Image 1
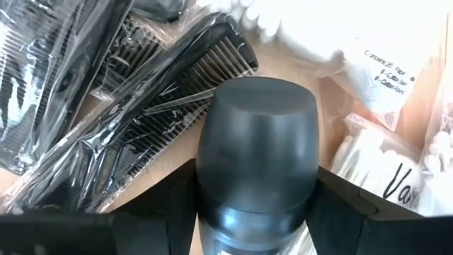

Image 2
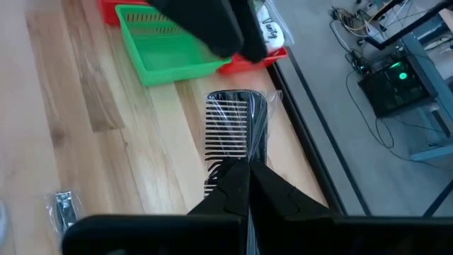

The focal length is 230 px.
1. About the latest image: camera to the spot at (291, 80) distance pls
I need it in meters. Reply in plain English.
Roughly 2.029 m.
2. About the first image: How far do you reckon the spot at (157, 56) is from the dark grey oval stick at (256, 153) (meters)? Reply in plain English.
approx 0.055 m
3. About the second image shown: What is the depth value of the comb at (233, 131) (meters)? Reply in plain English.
Roughly 0.114 m from the viewpoint.
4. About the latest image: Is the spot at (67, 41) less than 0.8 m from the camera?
Yes.
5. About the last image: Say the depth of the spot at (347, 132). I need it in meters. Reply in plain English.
Its depth is about 2.129 m.
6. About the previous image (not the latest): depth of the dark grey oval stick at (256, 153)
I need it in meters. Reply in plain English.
0.067 m from the camera.
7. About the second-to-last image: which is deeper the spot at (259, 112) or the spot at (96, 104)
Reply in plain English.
That would be the spot at (96, 104).
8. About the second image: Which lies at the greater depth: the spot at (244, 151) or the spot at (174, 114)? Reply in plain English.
The more distant is the spot at (174, 114).
